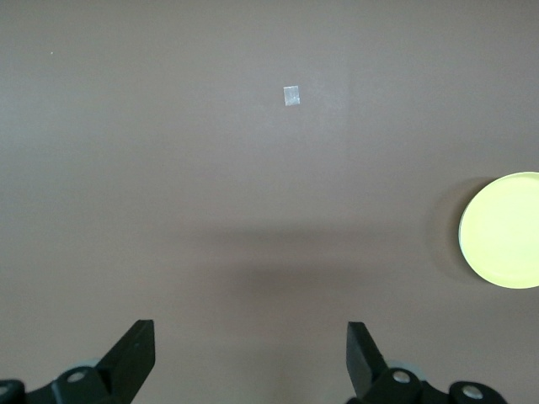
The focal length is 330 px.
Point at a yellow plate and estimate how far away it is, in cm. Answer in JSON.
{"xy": [498, 231], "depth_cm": 52.8}
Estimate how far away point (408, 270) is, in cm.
55.8
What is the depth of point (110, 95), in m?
0.56
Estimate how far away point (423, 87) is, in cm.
51.1
